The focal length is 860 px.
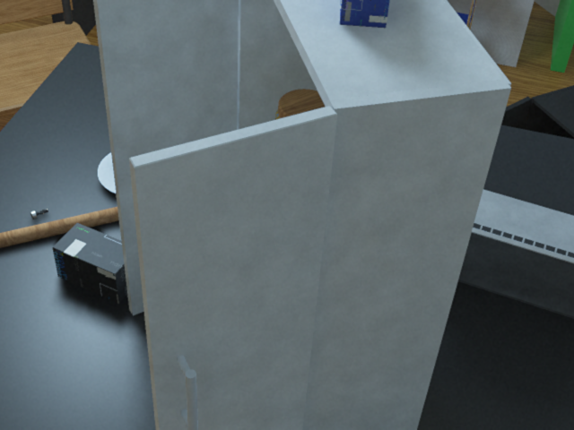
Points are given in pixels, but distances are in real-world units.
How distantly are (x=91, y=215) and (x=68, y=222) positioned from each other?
0.134ft

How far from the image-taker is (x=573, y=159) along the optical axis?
1.724 metres

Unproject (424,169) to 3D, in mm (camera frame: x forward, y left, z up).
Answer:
(834, -133, 44)

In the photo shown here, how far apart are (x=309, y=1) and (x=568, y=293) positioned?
2.269 feet

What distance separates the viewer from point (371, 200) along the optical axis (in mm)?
844

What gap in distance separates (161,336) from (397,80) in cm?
33.5

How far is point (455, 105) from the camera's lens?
2.582 feet

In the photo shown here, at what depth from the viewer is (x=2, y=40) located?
278.3 centimetres

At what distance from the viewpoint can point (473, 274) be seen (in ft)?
4.635

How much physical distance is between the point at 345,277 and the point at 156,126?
383 millimetres

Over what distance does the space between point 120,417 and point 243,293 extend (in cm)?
48.2

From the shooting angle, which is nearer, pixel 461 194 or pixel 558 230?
pixel 461 194

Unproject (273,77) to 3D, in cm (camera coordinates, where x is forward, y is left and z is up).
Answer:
(117.8, 1.8, 18.9)

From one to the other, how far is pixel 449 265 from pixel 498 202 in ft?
2.271

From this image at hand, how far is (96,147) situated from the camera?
5.513ft

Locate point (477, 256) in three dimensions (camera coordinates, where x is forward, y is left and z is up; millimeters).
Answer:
(1334, -295, -65)

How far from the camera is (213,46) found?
1116 mm

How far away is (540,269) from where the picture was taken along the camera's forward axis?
1285 millimetres

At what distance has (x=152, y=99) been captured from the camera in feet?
3.668
